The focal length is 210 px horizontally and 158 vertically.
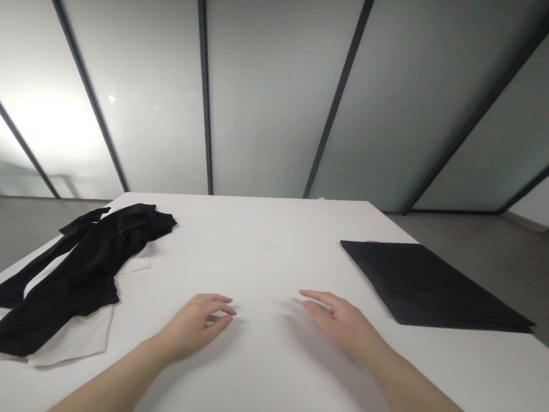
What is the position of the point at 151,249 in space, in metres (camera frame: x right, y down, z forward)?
(-0.386, 0.181, 0.578)

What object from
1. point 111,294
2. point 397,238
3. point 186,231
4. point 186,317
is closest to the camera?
point 186,317

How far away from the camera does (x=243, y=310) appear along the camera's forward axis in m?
0.440

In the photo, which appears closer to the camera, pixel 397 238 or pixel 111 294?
pixel 111 294

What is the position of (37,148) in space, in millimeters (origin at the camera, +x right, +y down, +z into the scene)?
(-2528, -851, 1713)

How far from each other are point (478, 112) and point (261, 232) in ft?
7.899

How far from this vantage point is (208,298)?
38.6 cm

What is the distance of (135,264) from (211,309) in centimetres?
32.3

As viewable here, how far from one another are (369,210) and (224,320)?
2.953ft

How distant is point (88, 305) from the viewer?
0.344 metres

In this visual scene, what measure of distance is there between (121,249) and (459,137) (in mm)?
2858

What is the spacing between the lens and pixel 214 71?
5.232ft

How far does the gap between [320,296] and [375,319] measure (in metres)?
0.141

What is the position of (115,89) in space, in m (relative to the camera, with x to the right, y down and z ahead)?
(-1.285, -1.275, 1.514)

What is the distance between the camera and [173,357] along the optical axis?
0.939 feet

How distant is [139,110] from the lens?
1640 mm

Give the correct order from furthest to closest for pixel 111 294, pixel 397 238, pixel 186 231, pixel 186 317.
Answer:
pixel 397 238 → pixel 186 231 → pixel 111 294 → pixel 186 317

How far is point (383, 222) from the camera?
97.0cm

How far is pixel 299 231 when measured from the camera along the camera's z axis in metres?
0.790

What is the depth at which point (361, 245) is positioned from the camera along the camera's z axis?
0.765 m

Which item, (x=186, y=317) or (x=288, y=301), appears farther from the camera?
(x=288, y=301)

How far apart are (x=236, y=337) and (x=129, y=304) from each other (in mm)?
254
